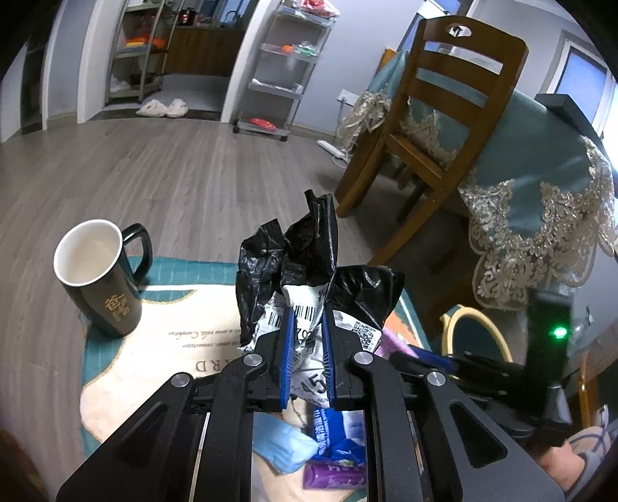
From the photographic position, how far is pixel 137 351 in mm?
201

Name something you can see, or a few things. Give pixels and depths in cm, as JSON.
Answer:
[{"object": "crumpled black mailer bag", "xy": [297, 270], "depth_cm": 13.8}]

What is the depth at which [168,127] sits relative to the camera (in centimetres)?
105.3

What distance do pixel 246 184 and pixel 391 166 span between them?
1261mm

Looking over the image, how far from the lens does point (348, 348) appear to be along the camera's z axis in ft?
0.281

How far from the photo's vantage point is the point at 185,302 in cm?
26.9

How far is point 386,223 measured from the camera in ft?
3.554

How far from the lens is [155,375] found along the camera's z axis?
0.640 ft

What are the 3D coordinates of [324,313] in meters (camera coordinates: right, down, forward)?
(0.007, 0.028, 0.111)

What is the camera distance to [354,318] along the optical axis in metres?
0.130

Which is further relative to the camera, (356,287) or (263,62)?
(263,62)

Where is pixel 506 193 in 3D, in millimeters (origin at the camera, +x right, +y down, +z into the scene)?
(441, -138, 383)

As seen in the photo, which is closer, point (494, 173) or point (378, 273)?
point (378, 273)

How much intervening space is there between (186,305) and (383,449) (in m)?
0.286

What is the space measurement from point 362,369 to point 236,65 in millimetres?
1581

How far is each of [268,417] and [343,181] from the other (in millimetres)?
968

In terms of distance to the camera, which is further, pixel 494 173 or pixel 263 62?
pixel 263 62

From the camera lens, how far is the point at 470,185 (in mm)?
490
